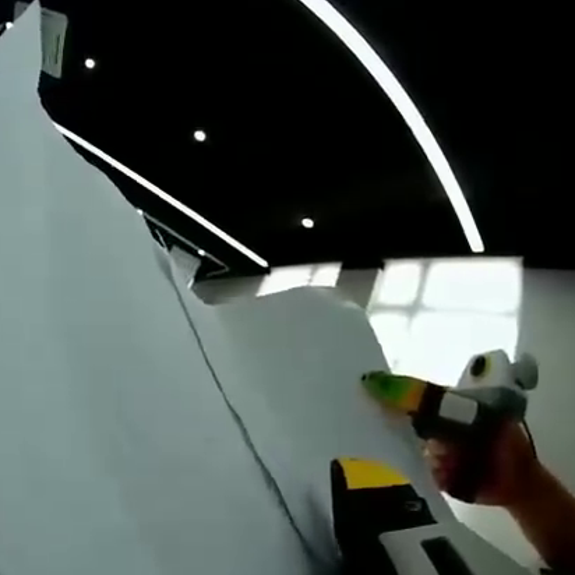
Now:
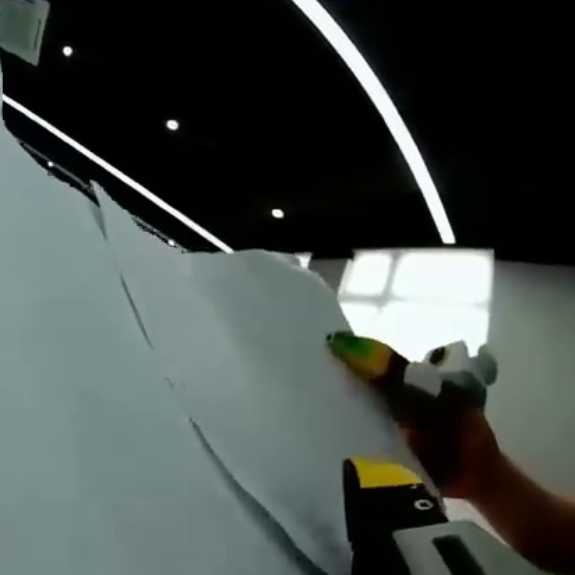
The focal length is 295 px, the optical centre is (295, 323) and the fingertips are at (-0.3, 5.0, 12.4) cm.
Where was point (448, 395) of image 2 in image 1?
[485, 415]
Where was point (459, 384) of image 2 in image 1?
[493, 405]
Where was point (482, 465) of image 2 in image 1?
[518, 474]
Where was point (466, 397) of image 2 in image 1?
[502, 413]
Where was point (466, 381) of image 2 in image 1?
[501, 400]
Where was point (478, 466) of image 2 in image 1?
[517, 473]
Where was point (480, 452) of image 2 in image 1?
[516, 461]
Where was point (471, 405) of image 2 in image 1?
[509, 416]
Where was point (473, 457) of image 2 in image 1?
[509, 465]
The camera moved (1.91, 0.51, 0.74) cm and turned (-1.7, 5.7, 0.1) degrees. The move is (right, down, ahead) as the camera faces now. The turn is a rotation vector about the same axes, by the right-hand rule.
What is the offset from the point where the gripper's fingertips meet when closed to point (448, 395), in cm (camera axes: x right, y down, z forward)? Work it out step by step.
Same point in image 1: (485, 415)
Lens distortion: too large to triangulate
Depth by eye: about 19.6 cm
Right of the camera: about 11.5 cm
Down from the camera: about 5.4 cm
Offset = (right, down, depth) - fingertips = (11.5, 5.4, 19.6) - (-0.3, 5.0, 12.4) = (11.8, 0.4, 7.2) cm
Is that point where the fingertips would close? no
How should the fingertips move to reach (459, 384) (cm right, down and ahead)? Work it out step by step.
Same point in image 1: (493, 405)
Lens distortion: too large to triangulate
Depth by eye: about 19.6 cm
Right of the camera: about 12.5 cm
Down from the camera: about 4.7 cm
Offset = (right, down, depth) - fingertips = (12.5, 4.7, 19.6) - (-0.3, 5.0, 12.4) = (12.8, -0.3, 7.2) cm
Is that point where the fingertips would close? no
